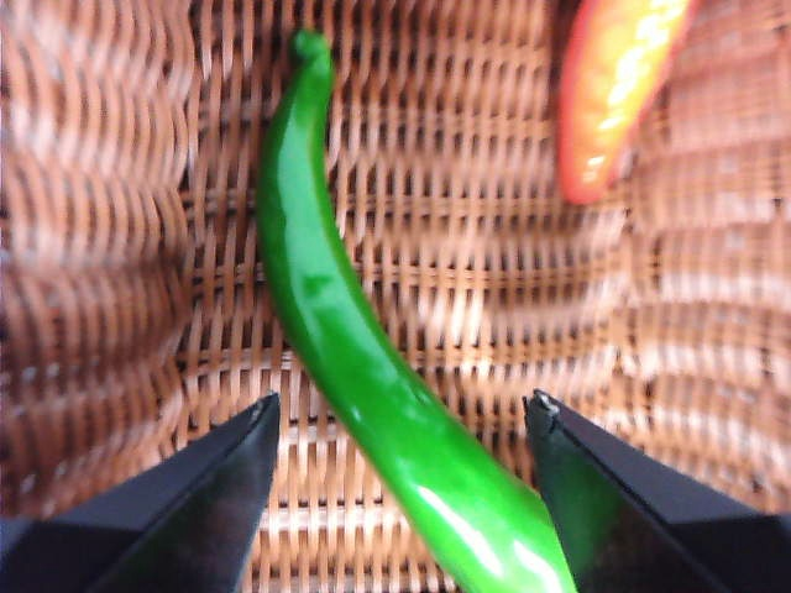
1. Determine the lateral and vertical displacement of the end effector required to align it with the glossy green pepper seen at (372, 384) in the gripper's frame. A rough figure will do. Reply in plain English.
Slide 7 millimeters to the left and 6 millimeters up.
